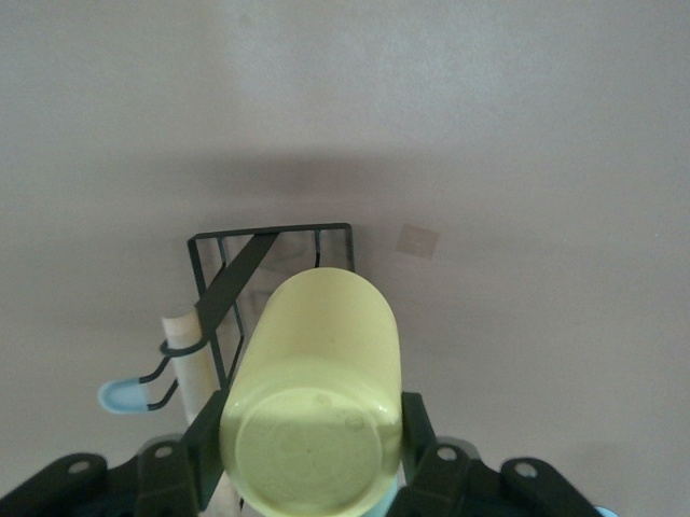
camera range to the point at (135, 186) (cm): 32.9
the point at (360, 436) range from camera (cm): 12.6
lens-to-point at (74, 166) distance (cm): 32.5
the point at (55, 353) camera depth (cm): 38.7
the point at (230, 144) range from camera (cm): 31.5
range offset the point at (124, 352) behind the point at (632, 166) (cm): 7.7
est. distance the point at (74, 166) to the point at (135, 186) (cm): 4.9
